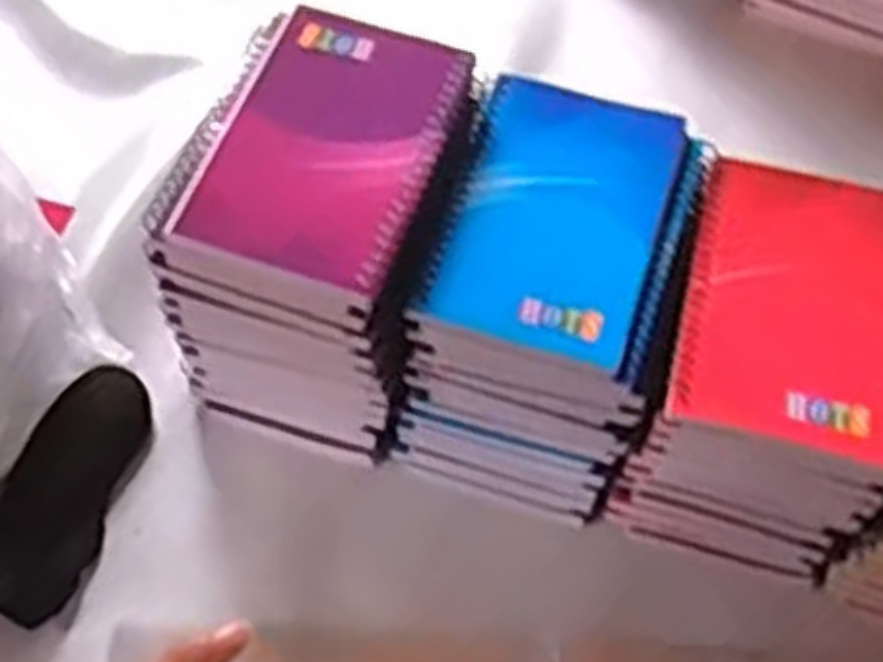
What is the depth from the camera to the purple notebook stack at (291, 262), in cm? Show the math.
Edge pixels: (349, 18), (247, 423)
True size across the line of sight: about 18.1 cm
Size in pixels = sqrt((349 - 247)^2 + (423 - 18)^2) = 418 px
Focal length: about 1310 px
Depth = focal length * true size / size in pixels = 1310 * 18.1 / 418 = 56.7 cm
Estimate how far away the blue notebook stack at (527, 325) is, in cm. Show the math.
Edge pixels: (593, 95), (492, 495)
True size across the line of sight: about 17.8 cm
Size in pixels = sqrt((593 - 492)^2 + (495 - 95)^2) = 413 px
Depth = focal length * true size / size in pixels = 1310 * 17.8 / 413 = 56.5 cm
